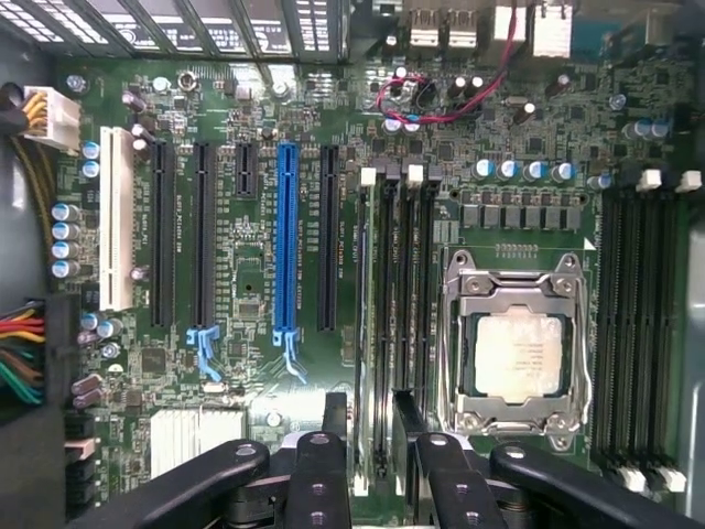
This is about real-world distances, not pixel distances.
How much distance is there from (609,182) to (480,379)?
0.384ft

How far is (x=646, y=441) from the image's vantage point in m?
0.224

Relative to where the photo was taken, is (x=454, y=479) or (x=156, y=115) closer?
(x=454, y=479)

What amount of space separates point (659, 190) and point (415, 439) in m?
0.183

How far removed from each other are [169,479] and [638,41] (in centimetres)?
25.4

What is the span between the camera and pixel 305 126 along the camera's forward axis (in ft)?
0.706

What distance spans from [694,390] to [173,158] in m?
0.288

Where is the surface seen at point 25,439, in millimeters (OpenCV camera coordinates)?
(-130, 68, 172)

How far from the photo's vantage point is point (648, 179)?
202mm

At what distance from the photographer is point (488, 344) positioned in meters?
0.215

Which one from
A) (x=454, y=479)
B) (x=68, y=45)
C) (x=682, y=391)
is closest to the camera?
(x=454, y=479)

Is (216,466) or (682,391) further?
(682,391)

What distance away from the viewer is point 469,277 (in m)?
0.216

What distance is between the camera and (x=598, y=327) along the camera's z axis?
0.731 ft

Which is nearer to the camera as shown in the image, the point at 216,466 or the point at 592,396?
the point at 216,466

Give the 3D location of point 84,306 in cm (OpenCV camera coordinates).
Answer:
(-13.2, 1.8, 21.2)

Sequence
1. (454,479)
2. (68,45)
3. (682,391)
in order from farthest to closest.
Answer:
(682,391) → (68,45) → (454,479)

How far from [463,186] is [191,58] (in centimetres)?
14.9

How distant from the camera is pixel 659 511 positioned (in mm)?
78

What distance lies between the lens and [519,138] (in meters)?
0.218

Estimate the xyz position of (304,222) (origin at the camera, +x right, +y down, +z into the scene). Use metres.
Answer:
(-0.023, -0.024, 0.217)

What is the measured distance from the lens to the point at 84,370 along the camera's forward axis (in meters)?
0.216

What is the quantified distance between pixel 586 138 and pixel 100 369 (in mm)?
273
